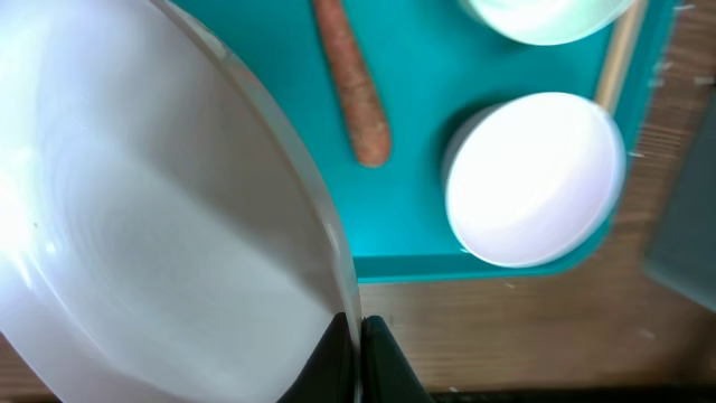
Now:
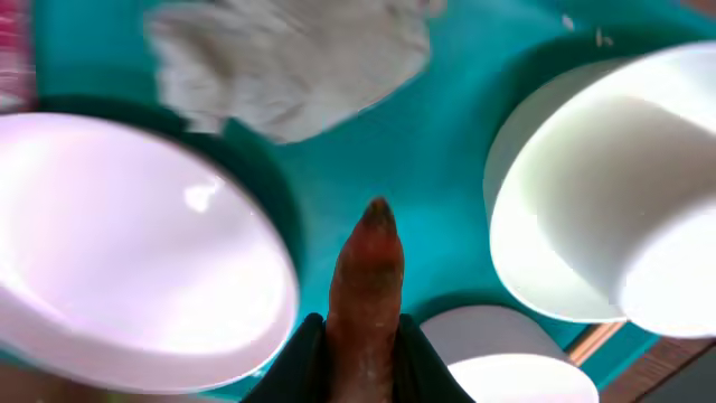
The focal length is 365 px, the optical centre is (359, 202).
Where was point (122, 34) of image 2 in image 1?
out of view
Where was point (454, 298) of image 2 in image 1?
[470, 114]
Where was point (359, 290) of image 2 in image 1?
moved
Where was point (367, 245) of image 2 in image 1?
moved
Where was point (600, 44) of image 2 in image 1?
out of view
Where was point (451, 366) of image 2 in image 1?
[483, 134]
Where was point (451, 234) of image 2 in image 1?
[445, 50]
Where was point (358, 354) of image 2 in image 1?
moved
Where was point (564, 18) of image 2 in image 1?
out of view
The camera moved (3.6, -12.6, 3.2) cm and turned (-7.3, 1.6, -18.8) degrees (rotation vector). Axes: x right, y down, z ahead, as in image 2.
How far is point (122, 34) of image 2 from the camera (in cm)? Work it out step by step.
Match in image 1: out of view, so can't triangulate
Estimated depth ≈ 14.9 cm
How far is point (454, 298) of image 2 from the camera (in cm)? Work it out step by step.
Match in image 1: (470, 114)
Lens distortion: small
Corrected for the turn = (470, 114) rotated by (7.3, -1.6, 18.8) degrees = (493, 105)
Parallax in y = 105 - 298 = -193 px
Pixels from centre = 105 - 202 = -97 px
Depth = (focal length · move down - pixels from centre · move ahead) / parallax = (365 · (-12.6) - (-97) · 3.2) / (-193) = (-4599 - (-310.4)) / (-193) = -4288.6 / (-193) = 22.2 cm
